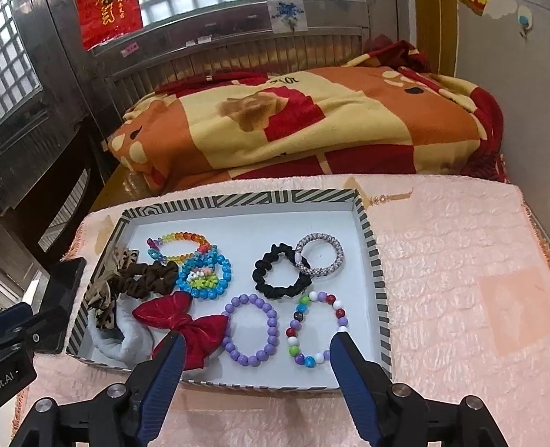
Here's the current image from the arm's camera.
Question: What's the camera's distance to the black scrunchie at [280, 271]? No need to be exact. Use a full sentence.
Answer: The distance between the lens and the black scrunchie at [280, 271] is 288 millimetres.

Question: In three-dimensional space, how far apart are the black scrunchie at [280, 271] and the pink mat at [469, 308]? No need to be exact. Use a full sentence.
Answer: The direct distance between the black scrunchie at [280, 271] and the pink mat at [469, 308] works out to 224 millimetres.

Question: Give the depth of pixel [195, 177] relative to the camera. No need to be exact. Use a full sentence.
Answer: From the viewpoint of this photo, pixel [195, 177] is 395 millimetres away.

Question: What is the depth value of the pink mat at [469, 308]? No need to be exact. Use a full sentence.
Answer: The pink mat at [469, 308] has a depth from the camera of 231 millimetres.

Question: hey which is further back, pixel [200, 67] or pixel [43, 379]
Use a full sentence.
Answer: Between pixel [200, 67] and pixel [43, 379], the object deeper in the scene is pixel [200, 67].

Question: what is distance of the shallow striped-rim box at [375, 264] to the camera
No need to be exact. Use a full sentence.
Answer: The camera depth at the shallow striped-rim box at [375, 264] is 249 millimetres.

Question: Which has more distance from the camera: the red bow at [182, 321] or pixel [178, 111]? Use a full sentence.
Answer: Seen from the camera, of pixel [178, 111] and the red bow at [182, 321] the further one is pixel [178, 111].

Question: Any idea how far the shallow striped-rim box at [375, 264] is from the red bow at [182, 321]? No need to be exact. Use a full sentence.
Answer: The distance separating the shallow striped-rim box at [375, 264] and the red bow at [182, 321] is roughly 198 millimetres.

